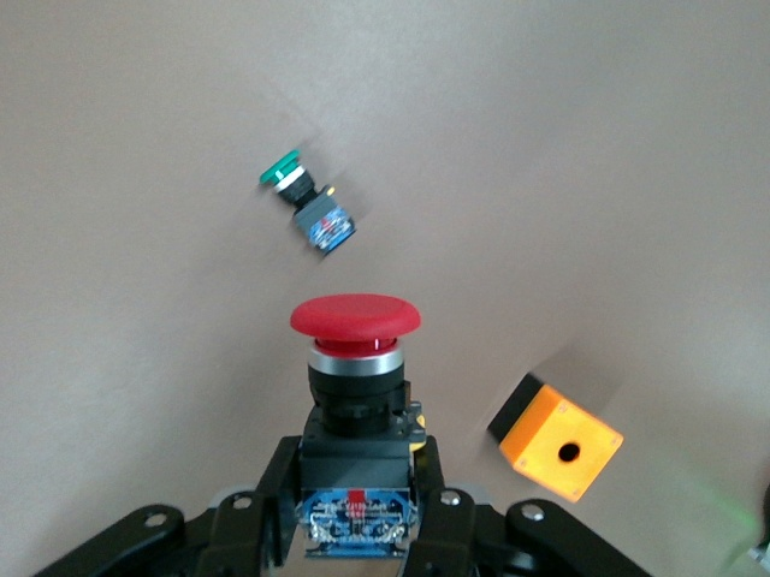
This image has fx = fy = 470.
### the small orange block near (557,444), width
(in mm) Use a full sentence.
Edge to edge, the small orange block near (557,444) spans 85 millimetres.

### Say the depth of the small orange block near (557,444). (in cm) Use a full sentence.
The small orange block near (557,444) has a depth from the camera of 39.9 centimetres.

